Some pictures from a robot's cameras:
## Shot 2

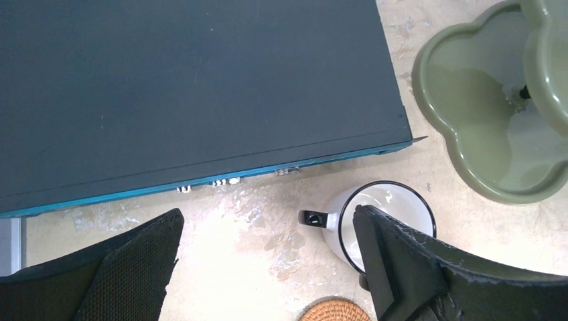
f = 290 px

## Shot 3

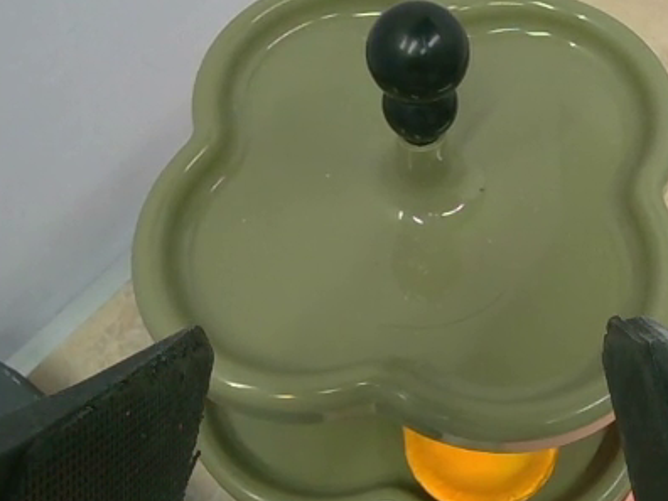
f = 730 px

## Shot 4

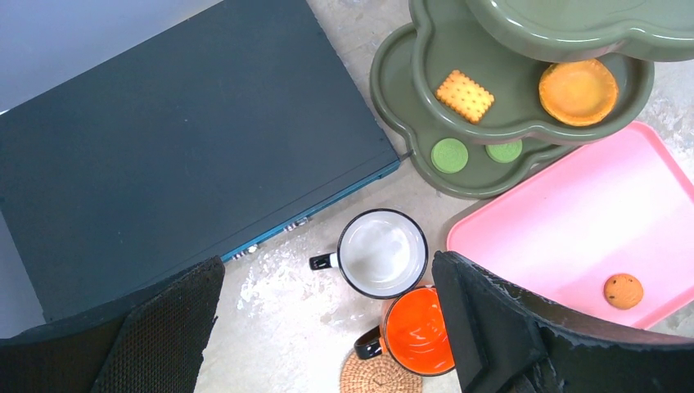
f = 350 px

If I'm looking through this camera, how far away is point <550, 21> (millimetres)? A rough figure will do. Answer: Roughly 207 millimetres.
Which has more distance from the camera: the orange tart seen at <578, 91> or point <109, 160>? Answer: Point <109, 160>.
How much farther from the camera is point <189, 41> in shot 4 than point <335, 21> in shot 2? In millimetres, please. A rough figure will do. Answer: 96 millimetres.
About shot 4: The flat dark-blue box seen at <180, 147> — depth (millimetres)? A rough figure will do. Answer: Roughly 415 millimetres.
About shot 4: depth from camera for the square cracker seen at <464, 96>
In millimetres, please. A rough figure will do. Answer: Roughly 314 millimetres.
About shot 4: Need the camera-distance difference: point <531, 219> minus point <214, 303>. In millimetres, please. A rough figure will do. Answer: Roughly 300 millimetres.
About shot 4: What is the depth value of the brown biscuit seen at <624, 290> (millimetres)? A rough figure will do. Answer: Roughly 420 millimetres.
